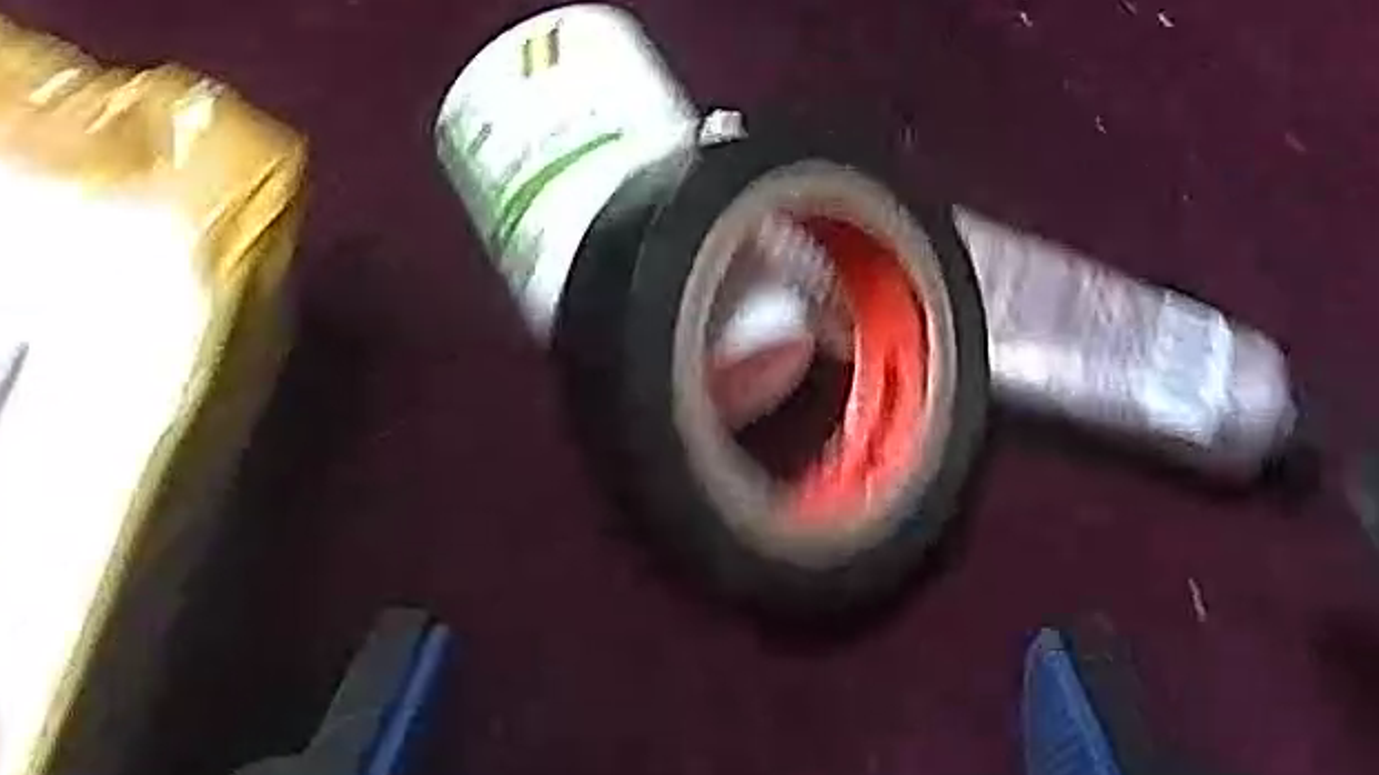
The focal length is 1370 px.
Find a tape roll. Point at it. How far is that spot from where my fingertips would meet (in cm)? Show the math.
Where the fingertips would meet: at (742, 643), depth ≈ 13.1 cm
Tape roll: at (824, 502), depth ≈ 17.5 cm
Ahead = object depth - fingertip depth = 17.5 - 13.1 = 4.4 cm
Right of the fingertips ≈ 1.1 cm
Down from the fingertips ≈ -0.7 cm
Total distance = √(ahead² + right² + down²) = √(4.4² + 1.1² + (-0.7)²) = 4.6 cm
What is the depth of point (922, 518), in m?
0.180
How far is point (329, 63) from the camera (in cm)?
22.1
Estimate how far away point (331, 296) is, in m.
0.195
